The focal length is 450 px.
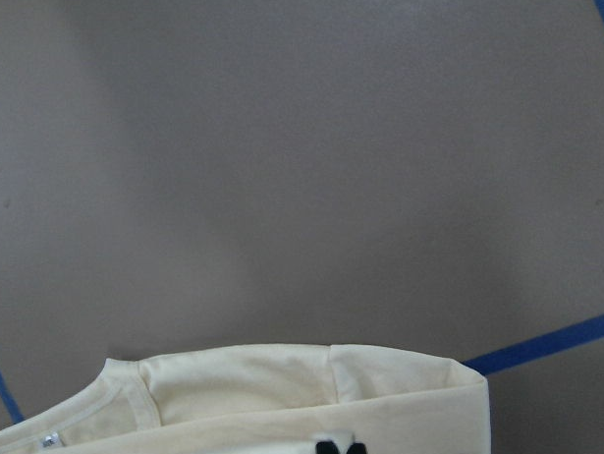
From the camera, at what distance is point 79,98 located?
0.255 metres

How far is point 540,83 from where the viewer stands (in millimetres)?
196

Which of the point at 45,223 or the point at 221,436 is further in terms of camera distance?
the point at 45,223

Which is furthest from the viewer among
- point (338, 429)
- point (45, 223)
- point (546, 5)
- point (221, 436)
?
point (45, 223)

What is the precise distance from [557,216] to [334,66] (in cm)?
12.3

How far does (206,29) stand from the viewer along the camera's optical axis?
0.230m

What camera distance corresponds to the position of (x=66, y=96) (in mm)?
257

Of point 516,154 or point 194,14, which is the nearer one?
point 516,154

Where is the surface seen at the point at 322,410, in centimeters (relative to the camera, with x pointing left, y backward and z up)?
(-1.0, -23.0, -9.2)

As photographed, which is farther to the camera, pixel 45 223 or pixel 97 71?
pixel 45 223

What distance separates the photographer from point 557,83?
0.194m

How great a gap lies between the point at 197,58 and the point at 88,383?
20.5 centimetres

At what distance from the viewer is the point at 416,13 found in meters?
0.204

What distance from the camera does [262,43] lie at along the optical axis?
0.735ft

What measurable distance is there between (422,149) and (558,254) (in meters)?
0.076

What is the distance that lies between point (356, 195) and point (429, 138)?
43 mm

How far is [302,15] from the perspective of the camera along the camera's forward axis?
0.217 meters

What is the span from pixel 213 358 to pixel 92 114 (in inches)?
5.97

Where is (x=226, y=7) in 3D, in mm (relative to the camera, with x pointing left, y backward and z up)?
(38, -226, 110)

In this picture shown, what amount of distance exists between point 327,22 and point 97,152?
5.72 inches

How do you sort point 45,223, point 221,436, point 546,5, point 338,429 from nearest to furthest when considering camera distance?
1. point 546,5
2. point 338,429
3. point 221,436
4. point 45,223

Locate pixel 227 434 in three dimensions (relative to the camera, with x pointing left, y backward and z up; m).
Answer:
(0.041, -0.249, -0.114)

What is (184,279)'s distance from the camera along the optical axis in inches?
9.93
